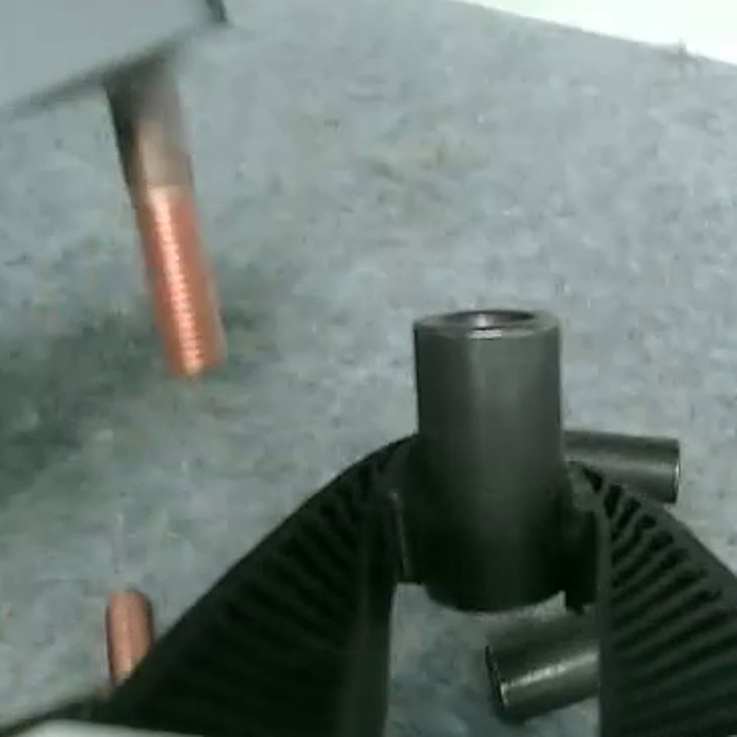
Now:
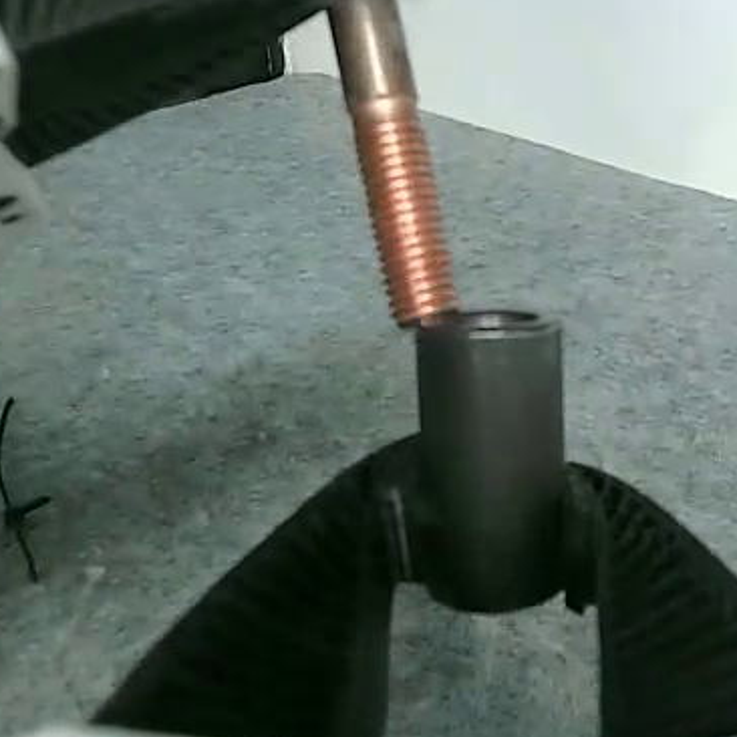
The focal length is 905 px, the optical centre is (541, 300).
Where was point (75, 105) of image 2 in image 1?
out of view
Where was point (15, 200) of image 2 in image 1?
out of view
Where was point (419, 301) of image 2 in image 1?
moved
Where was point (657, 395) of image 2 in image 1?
[526, 246]
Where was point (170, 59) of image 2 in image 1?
moved
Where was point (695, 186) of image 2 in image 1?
[565, 21]
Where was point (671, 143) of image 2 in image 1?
out of view
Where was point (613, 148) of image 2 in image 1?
out of view
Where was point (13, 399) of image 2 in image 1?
out of view
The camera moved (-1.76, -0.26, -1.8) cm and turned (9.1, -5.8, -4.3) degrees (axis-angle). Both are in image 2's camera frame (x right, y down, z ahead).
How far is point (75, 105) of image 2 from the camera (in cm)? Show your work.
Same point in image 1: out of view, so can't triangulate
Depth by eye ≈ 11.9 cm
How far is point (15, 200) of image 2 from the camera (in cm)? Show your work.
Same point in image 1: out of view, so can't triangulate
Depth by eye ≈ 11.0 cm
